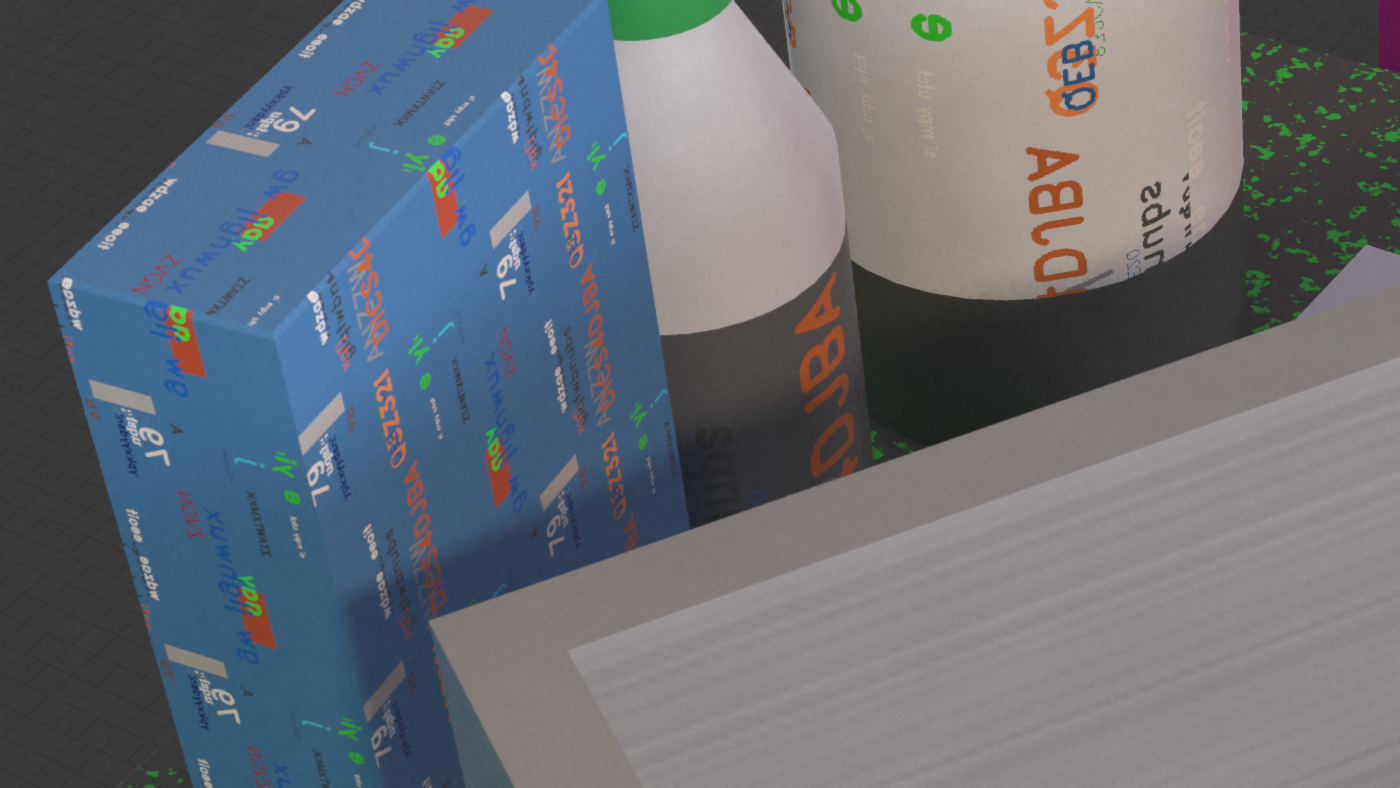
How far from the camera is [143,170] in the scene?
8.254 feet

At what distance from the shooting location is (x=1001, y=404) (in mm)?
702

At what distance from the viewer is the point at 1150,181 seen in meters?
0.675

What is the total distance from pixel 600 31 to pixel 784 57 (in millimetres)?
2013

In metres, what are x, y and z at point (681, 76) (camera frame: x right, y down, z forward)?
(-0.003, -0.052, 0.584)

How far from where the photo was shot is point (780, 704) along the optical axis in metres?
0.445

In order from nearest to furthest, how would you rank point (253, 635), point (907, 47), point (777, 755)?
point (777, 755)
point (253, 635)
point (907, 47)

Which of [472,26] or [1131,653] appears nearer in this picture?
[1131,653]

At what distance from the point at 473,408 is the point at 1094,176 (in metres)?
0.188

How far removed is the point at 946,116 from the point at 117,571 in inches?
61.90

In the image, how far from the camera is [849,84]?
0.670 meters

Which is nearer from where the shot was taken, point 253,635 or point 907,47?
point 253,635

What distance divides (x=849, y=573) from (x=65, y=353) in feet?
6.459

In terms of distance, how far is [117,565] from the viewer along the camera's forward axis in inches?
85.72

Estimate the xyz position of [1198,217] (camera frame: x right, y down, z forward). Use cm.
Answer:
(9.7, -3.4, 69.0)

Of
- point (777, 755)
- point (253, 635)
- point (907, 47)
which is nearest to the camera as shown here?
point (777, 755)

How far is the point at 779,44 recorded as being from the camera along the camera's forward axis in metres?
2.547

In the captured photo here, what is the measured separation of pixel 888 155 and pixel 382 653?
198mm

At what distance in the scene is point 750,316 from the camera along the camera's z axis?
23.64 inches

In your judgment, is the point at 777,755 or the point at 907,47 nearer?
the point at 777,755

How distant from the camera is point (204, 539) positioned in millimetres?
507

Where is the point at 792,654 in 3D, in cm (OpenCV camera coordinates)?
(1.1, 3.2, 44.1)

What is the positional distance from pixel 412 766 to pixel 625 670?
0.344ft
